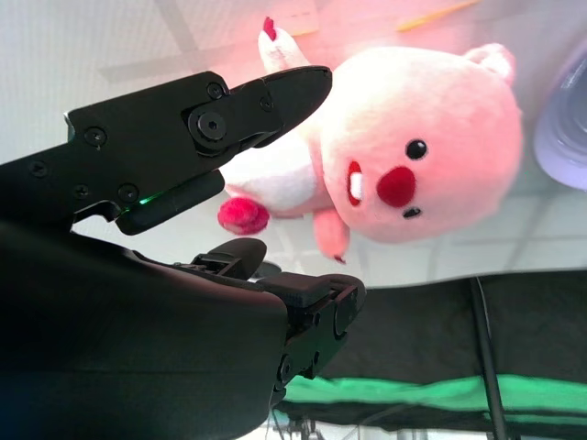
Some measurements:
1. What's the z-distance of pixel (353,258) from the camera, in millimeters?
approximately 446 mm
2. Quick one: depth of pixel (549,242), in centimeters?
approximately 39.6 cm
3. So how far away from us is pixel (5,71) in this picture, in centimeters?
approximately 24.2 cm
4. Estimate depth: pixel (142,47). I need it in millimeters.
approximately 223 mm
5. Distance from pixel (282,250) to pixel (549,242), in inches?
approximately 11.8 in
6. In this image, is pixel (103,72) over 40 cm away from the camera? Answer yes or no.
no
